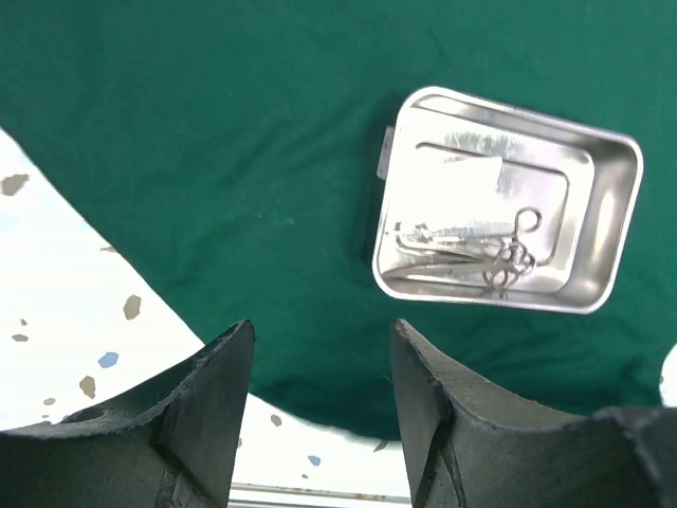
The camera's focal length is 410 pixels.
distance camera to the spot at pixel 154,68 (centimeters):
28.4
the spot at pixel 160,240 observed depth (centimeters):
30.6
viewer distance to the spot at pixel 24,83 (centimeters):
26.5
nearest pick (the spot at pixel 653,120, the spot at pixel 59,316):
spot at pixel 59,316
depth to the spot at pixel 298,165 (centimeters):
32.5
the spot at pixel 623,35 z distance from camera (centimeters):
38.3
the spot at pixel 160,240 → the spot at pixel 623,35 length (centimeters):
45.1
